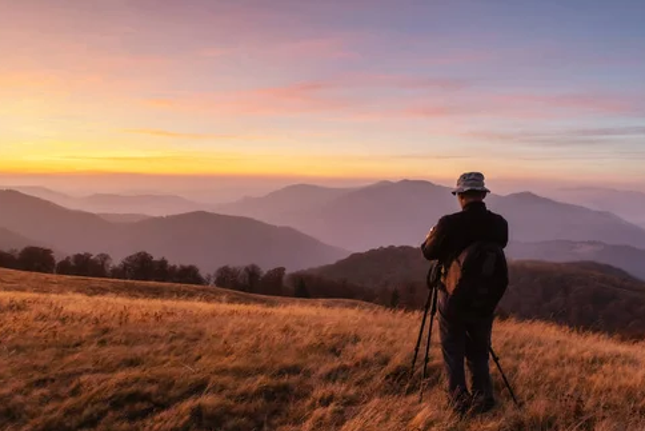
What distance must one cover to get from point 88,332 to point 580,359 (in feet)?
33.4

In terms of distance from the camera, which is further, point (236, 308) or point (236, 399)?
point (236, 308)

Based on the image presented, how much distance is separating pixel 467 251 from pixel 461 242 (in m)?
0.14

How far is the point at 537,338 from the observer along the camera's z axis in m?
11.3

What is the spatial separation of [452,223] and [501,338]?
595 cm

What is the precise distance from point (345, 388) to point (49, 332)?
6.86 metres

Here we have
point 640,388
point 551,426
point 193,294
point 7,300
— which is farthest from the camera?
point 193,294

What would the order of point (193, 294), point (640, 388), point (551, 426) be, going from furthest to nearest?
point (193, 294) → point (640, 388) → point (551, 426)

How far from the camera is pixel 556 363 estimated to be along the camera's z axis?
8.92 m

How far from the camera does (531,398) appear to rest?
7.03 meters

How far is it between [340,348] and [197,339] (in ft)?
10.1

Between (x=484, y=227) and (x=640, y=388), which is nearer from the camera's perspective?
(x=484, y=227)

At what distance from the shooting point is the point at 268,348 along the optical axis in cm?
893

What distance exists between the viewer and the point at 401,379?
25.3 ft

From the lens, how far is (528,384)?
7549 mm

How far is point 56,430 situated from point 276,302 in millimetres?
32524

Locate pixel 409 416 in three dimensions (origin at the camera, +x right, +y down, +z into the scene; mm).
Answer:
(1139, 2643, 6121)

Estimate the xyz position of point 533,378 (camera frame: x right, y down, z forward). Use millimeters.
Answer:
(3493, 2705, 7835)

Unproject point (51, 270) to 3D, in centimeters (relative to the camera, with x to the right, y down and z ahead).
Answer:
(-4535, 922, 7637)

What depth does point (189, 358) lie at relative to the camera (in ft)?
27.7

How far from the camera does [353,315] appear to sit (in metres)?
14.6

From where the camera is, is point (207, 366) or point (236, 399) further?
point (207, 366)

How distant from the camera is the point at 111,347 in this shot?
9.00 metres
